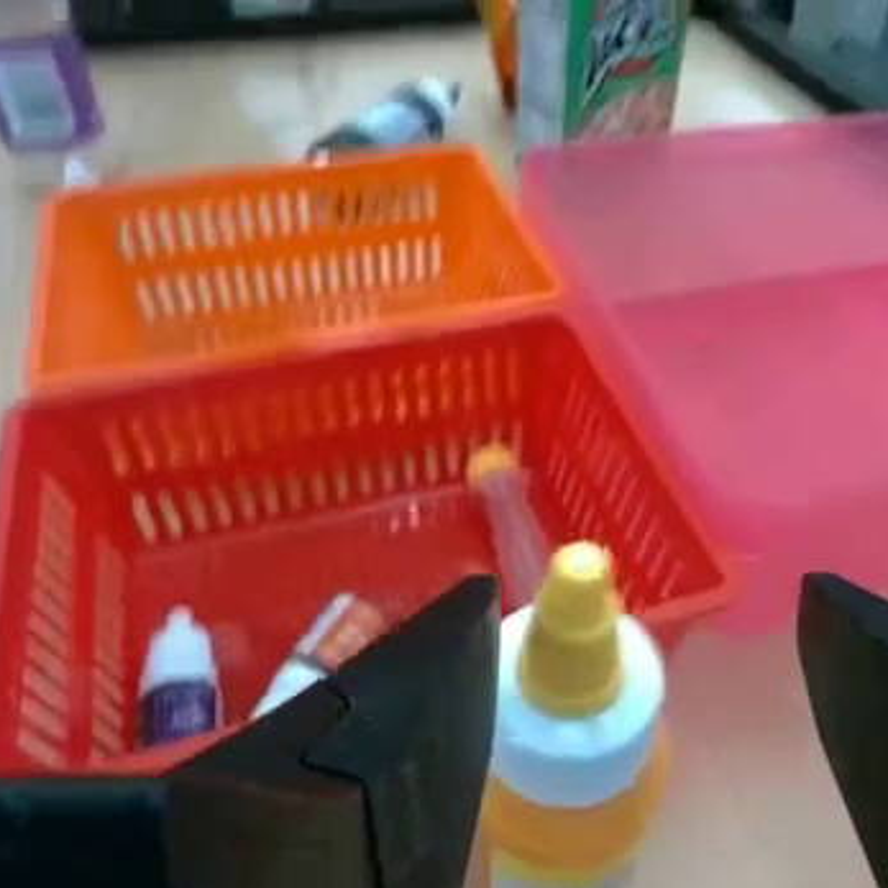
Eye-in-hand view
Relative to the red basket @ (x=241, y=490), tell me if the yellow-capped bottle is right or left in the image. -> Right
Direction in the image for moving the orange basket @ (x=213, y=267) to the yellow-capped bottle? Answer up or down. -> Down
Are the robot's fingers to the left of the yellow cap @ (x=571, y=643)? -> No
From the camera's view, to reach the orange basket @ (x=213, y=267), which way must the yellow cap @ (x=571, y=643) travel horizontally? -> Left
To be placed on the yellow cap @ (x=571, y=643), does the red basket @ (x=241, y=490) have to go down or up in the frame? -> Down
